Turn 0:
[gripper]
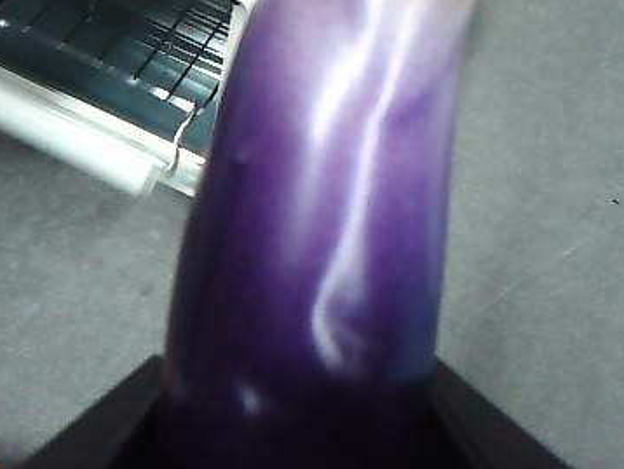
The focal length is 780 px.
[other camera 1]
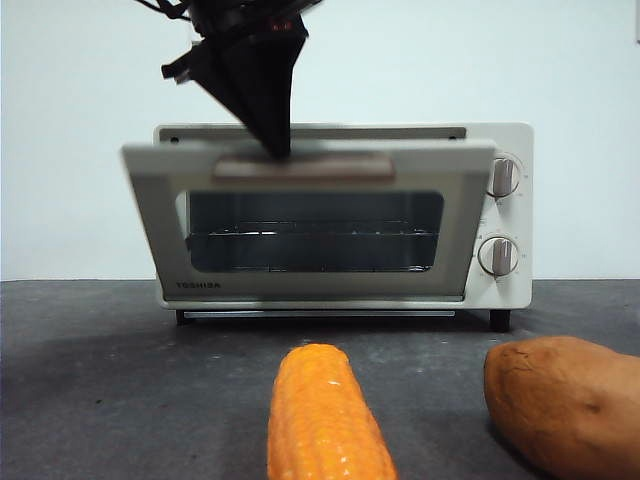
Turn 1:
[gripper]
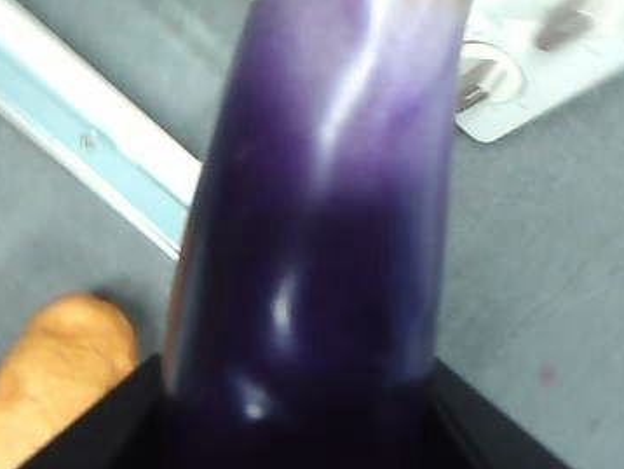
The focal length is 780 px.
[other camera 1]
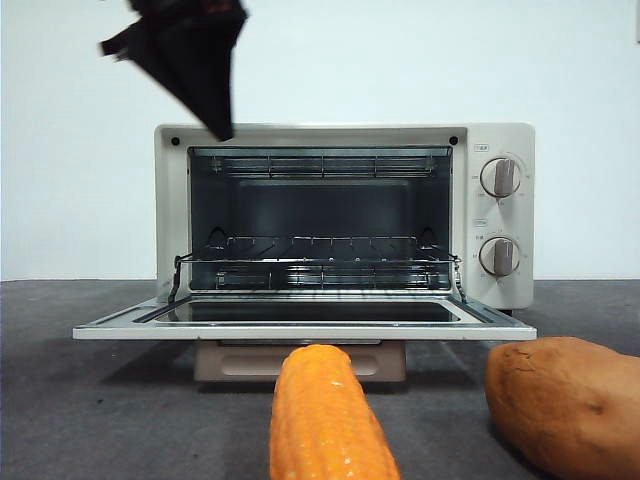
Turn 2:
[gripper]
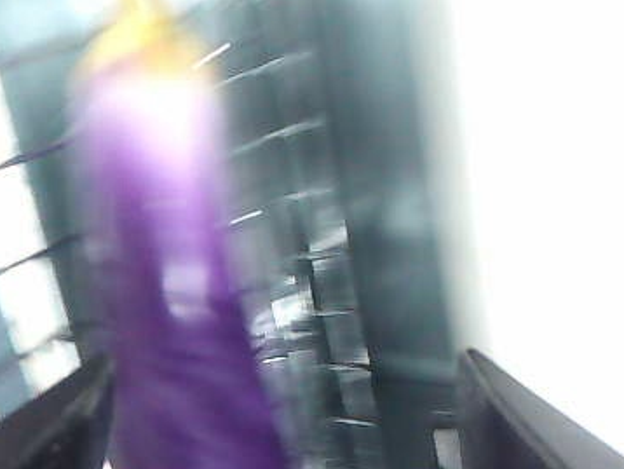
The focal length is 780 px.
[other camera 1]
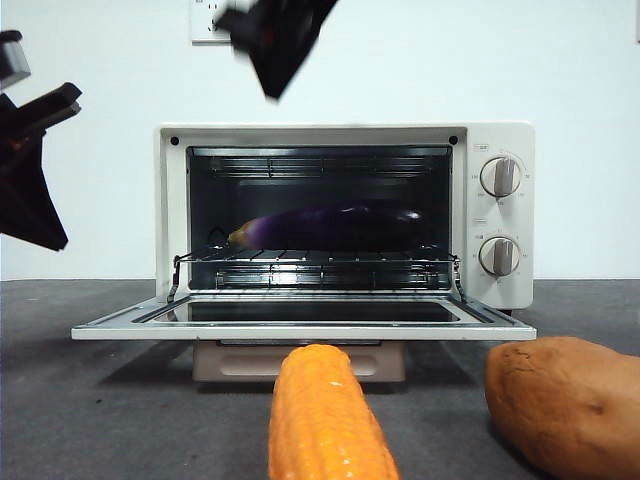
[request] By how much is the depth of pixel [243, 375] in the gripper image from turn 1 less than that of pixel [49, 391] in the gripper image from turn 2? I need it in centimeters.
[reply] 2.4 centimeters
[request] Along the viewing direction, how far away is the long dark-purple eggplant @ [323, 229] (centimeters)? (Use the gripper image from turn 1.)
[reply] 8.1 centimeters
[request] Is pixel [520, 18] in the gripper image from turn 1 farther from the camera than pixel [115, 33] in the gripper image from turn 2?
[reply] yes
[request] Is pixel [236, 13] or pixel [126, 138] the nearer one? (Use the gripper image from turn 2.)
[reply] pixel [126, 138]
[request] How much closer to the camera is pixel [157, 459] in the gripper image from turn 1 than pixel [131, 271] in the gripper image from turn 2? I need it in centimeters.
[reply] 7.5 centimeters
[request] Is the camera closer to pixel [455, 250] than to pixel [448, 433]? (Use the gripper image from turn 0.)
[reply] no
